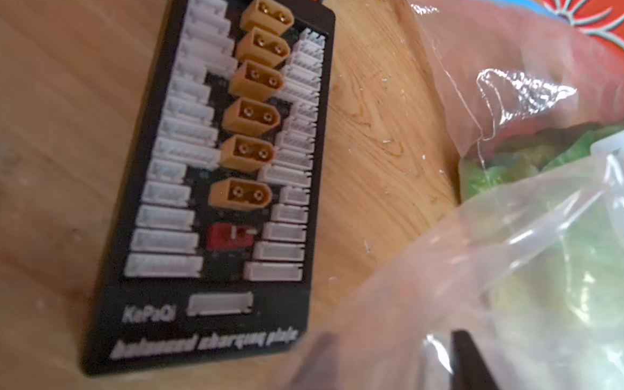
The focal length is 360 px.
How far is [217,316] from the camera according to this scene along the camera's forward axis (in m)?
0.14

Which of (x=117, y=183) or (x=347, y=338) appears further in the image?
(x=347, y=338)

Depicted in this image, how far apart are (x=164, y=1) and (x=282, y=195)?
8.7cm

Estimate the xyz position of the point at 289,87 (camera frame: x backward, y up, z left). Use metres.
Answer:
(-0.158, 0.044, 0.009)

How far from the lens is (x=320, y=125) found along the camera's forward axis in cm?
16.4

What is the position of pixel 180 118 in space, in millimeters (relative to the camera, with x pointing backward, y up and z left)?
(-136, 26, 43)

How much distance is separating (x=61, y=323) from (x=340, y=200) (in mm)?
108

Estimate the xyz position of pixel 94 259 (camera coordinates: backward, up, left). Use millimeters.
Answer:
(-138, -18, 66)

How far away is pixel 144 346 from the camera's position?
12.5 centimetres

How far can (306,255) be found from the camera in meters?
0.15

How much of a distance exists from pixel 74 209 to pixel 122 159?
2.0 centimetres

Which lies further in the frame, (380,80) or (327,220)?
(380,80)

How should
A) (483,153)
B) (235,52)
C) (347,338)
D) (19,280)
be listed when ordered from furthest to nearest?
(483,153) → (347,338) → (235,52) → (19,280)

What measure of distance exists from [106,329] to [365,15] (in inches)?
7.21

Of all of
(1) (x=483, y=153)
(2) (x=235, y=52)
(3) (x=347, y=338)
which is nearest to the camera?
(2) (x=235, y=52)

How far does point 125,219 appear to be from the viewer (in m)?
0.13

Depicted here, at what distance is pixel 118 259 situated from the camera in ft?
0.41

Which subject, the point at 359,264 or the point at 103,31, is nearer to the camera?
the point at 103,31

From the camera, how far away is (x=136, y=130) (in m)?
0.14

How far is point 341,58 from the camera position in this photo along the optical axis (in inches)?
7.75

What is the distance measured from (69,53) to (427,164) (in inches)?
7.05

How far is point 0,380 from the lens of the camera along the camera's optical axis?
0.13 m

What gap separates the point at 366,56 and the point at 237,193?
0.388 ft
